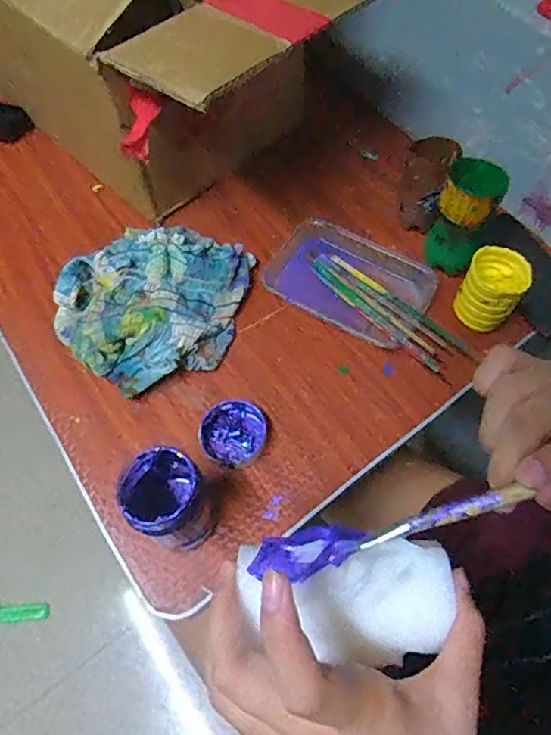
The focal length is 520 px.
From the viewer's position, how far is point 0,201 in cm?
61.7

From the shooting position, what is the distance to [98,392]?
504mm

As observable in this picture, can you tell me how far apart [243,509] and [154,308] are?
0.197 meters

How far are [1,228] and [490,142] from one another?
0.562 m

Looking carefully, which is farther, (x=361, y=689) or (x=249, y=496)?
(x=249, y=496)

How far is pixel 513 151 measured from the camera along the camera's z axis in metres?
0.532

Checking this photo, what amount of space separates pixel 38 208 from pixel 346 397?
1.381 feet

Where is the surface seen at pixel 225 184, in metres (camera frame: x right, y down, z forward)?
(-0.061, -0.227, 0.627)

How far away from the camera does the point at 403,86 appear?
58.7 cm

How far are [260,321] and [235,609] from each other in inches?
13.00

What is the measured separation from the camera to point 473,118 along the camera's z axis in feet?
1.795

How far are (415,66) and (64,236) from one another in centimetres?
44.9

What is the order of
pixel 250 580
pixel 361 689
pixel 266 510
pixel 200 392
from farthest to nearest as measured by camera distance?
pixel 200 392
pixel 266 510
pixel 250 580
pixel 361 689

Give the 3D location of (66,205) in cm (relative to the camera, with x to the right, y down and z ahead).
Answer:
(-24.5, -19.3, 61.6)

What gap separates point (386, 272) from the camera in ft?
1.763

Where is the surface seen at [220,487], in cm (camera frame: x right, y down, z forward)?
(-4.6, 10.0, 46.3)

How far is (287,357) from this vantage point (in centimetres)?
51.8

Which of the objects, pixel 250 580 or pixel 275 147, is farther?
pixel 275 147

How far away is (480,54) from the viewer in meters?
0.493

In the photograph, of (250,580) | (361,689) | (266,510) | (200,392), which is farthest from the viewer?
(200,392)

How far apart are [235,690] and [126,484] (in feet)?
0.613

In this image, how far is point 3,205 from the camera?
0.615m

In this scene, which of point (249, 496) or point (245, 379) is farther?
point (245, 379)
